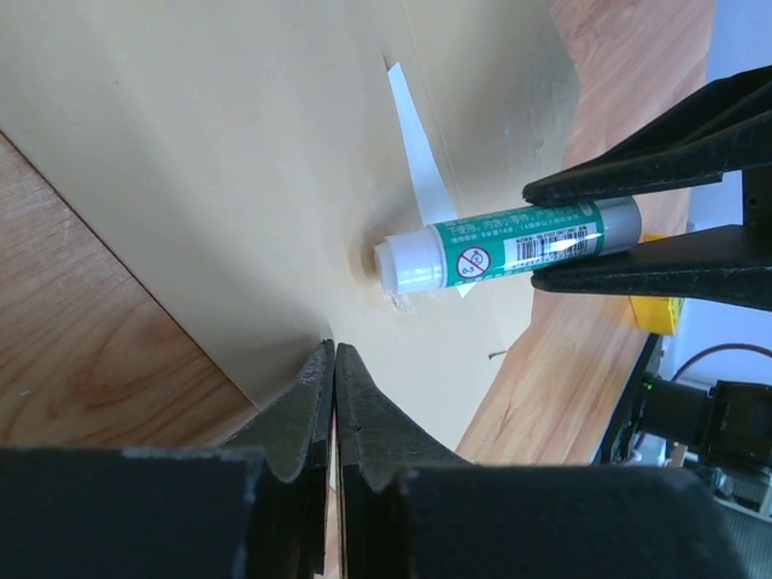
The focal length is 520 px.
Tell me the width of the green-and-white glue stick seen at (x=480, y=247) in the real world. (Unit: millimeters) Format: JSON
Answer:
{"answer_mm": 18}
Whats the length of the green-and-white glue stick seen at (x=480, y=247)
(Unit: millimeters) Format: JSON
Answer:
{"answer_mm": 77}
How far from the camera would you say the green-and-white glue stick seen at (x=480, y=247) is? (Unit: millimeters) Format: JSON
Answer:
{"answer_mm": 146}
